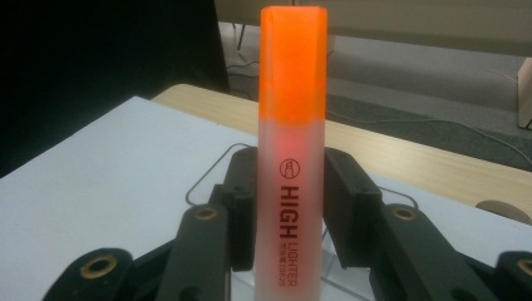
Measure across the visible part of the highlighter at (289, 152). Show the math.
Actual span ≈ 2.0 cm
Edges: (258, 152), (322, 154)
Apparent span = √((322 − 258)² + (154 − 152)²) = 64 px
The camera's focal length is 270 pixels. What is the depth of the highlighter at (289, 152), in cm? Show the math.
Depth = focal length × actual span / apparent span = 270 × 2.0 / 64 = 8.4 cm
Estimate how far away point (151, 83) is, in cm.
109.6
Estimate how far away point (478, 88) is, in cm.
159.3
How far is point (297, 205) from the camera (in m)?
0.084
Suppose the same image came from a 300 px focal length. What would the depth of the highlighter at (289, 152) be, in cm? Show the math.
Depth = focal length × actual span / apparent span = 300 × 2.0 / 64 = 9.4 cm
